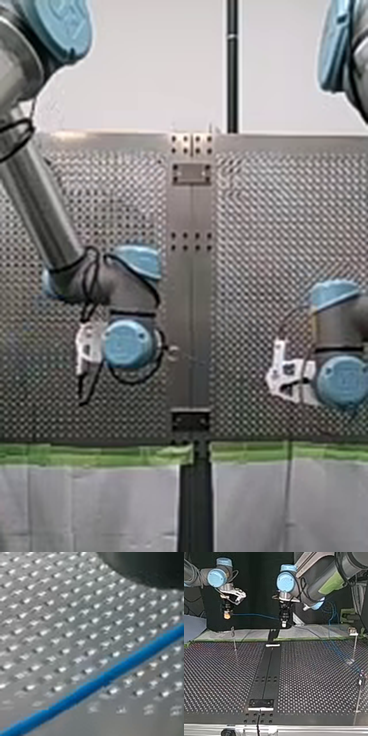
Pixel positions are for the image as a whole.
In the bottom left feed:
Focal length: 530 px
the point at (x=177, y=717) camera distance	38.6 centimetres
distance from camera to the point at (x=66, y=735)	37.6 centimetres
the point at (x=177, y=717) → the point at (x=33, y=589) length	18.7 centimetres
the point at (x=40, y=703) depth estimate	39.6 centimetres
